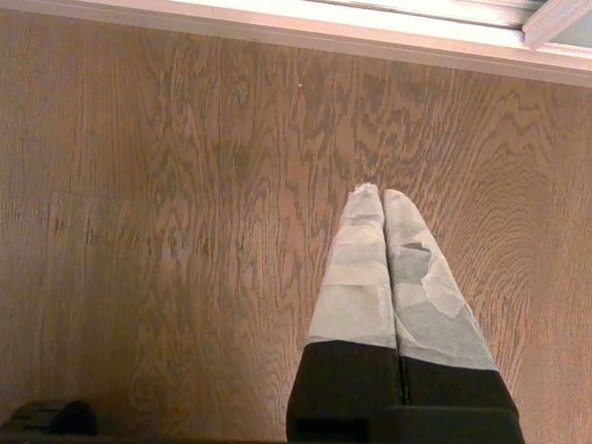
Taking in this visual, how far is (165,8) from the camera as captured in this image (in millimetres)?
504

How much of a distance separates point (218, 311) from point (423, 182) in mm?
317

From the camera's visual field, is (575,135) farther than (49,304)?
No

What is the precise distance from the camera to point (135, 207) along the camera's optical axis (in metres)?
0.57

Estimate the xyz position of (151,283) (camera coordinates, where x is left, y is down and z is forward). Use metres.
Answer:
(0.187, 0.081, 0.580)

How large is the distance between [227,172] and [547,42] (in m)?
0.40

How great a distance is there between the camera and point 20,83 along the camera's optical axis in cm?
57.7

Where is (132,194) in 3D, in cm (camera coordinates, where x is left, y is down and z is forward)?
(20.9, -3.5, 57.5)

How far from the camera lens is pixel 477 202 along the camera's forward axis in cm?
53.9

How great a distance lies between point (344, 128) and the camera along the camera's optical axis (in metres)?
0.55

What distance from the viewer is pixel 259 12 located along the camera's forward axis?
0.48 m

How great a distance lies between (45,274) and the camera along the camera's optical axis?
1.934ft

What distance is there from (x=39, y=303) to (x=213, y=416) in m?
0.27

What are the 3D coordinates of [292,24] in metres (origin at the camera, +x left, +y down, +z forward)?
(0.004, -0.225, 0.490)

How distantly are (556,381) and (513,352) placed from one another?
7.5 cm

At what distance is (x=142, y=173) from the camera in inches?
22.51

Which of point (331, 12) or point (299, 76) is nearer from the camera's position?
point (331, 12)

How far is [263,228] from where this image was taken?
0.56m

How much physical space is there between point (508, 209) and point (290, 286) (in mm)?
305

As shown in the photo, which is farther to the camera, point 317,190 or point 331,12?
point 317,190

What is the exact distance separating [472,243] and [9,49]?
641mm
